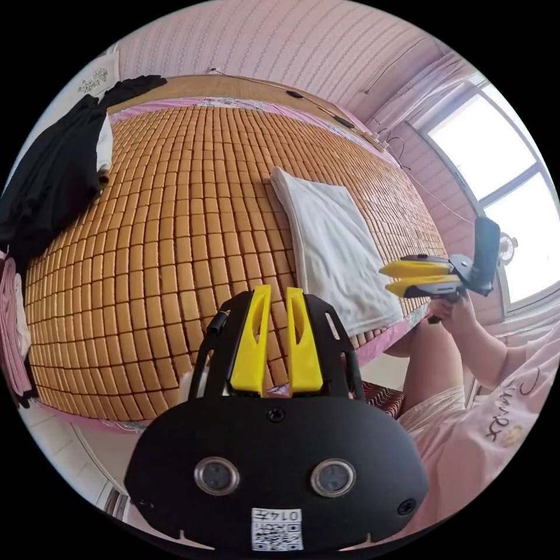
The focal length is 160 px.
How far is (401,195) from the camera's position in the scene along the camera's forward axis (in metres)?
0.650

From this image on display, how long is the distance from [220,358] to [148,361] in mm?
184

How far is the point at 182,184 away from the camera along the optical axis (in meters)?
0.243

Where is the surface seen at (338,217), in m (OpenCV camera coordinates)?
(0.135, -0.163, 0.367)

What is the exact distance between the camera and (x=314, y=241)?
305 millimetres

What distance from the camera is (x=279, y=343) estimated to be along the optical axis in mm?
235

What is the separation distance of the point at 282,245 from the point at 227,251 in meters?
0.095

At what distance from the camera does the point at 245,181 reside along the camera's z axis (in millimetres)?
297

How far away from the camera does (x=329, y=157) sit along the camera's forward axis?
464mm

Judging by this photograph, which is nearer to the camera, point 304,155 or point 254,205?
point 254,205

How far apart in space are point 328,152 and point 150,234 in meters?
0.623

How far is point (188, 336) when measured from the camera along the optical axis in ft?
0.623

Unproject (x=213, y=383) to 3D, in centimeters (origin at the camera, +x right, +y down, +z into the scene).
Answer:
(-2.9, 4.1, 5.8)

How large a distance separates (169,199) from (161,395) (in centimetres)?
30.9

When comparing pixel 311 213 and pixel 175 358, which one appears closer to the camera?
pixel 175 358

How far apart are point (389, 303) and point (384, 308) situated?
1.04 inches

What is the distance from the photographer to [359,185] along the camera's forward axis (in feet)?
1.554

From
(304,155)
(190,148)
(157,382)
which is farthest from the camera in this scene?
(304,155)

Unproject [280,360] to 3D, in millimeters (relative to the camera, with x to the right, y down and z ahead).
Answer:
(-2, 112, 228)

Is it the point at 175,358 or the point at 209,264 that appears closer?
the point at 175,358

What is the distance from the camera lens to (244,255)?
0.827ft

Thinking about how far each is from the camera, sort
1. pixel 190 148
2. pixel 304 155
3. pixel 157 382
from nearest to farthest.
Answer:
pixel 157 382 < pixel 190 148 < pixel 304 155

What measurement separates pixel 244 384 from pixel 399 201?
0.903 metres
